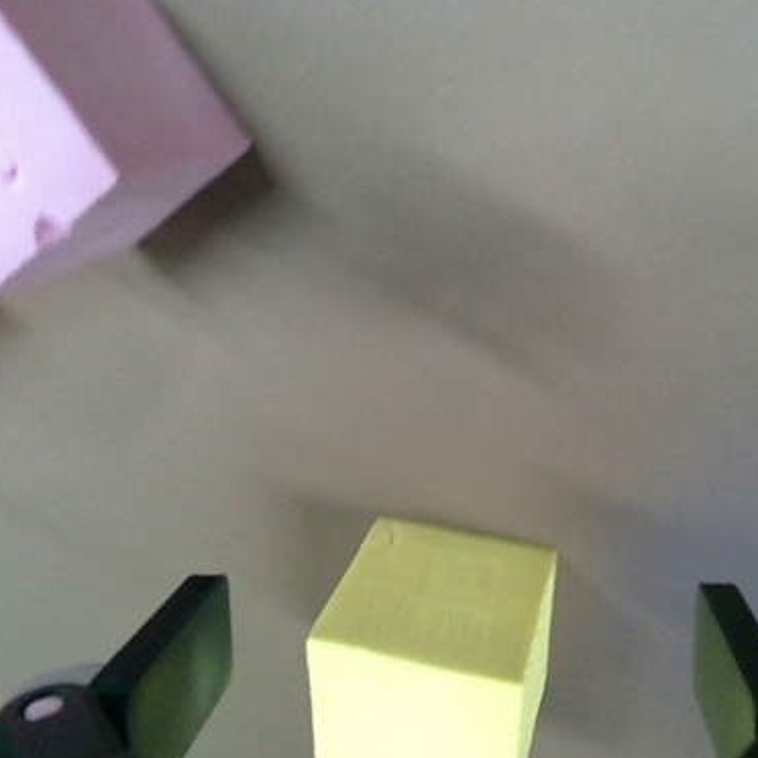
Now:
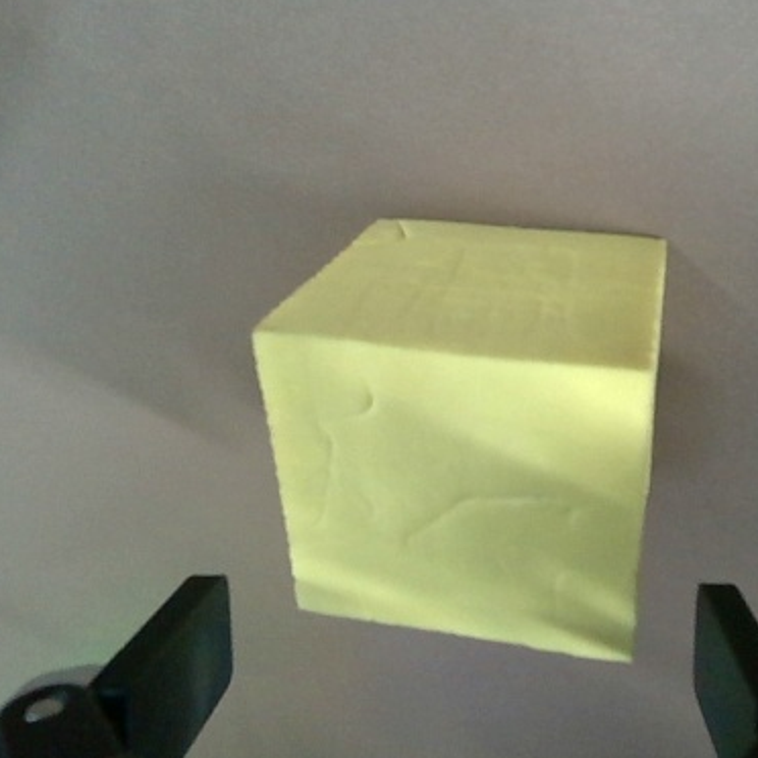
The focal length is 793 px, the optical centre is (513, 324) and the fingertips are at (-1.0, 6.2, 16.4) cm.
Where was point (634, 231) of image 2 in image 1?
[538, 541]
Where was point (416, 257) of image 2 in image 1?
[401, 565]
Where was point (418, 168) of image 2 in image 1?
[405, 490]
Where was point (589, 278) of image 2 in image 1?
[502, 593]
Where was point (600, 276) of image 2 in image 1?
[509, 591]
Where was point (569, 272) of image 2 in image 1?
[491, 585]
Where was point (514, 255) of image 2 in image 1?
[460, 566]
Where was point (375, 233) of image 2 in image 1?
[377, 534]
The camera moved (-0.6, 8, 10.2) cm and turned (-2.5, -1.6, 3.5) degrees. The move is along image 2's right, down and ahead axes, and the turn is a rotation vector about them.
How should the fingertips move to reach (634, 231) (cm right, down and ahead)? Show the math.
Match in image 1: (538, 541)
Lens distortion: small
With the camera's turn undone = (538, 541) rotated by (2.5, 1.6, -3.5) degrees = (572, 502)
Disparity in y = 502 - 231 = 271 px
Pixels from centre = 502 - 324 = 178 px
Depth = (focal length · move down - pixels from centre · move ahead) / disparity = (793 · 8 - 178 · 10.2) / 271 = (6344 - 1815.6) / 271 = 4528.4 / 271 = 16.7 cm
Right of the camera = (x - centre x) · depth / focal length = (634 - 513) · 16.7 / 793 = 2.5 cm
Down from the camera = (y - centre y) · depth / focal length = (231 - 324) · 16.7 / 793 = -2.0 cm
Offset = (right, down, depth) - fingertips = (2.5, -2.0, 16.7) - (-1.0, 6.2, 16.4) = (3.5, -8.2, 0.3) cm
Would closing now pinch that exact spot? no
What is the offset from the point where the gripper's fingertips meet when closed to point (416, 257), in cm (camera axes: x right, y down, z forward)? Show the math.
Match in image 1: (401, 565)
Lens distortion: small
With the camera's turn undone = (401, 565) rotated by (2.5, 1.6, -3.5) degrees = (438, 533)
Disparity in y = 533 - 257 = 276 px
Pixels from centre = 533 - 324 = 209 px
Depth = (focal length · move down - pixels from centre · move ahead) / disparity = (793 · 8 - 209 · 10.2) / 276 = (6344 - 2131.8) / 276 = 4212.2 / 276 = 15.3 cm
Right of the camera = (x - centre x) · depth / focal length = (416 - 513) · 15.3 / 793 = -1.9 cm
Down from the camera = (y - centre y) · depth / focal length = (257 - 324) · 15.3 / 793 = -1.3 cm
Offset = (right, down, depth) - fingertips = (-1.9, -1.3, 15.3) - (-1.0, 6.2, 16.4) = (-0.9, -7.5, -1.1) cm
Would closing now pinch that exact spot? no
